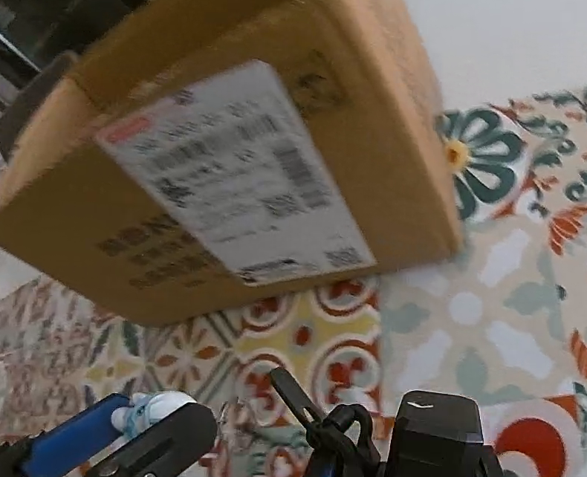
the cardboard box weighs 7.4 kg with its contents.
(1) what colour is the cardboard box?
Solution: the cardboard box is brown.
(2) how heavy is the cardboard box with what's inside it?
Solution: 7.4 kg
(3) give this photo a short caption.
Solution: a labelled cardboard box resting on a bright patterned surface.
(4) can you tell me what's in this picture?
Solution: a cardboard box with a white printed label sits on a colourful floral-patterned surface, with dark gripper parts at the bottom of the view.
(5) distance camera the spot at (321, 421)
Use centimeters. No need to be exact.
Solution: 11 centimetres.
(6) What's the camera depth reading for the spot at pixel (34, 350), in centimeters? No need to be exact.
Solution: 42 centimetres.
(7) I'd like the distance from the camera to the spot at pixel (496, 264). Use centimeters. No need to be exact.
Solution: 20 centimetres.
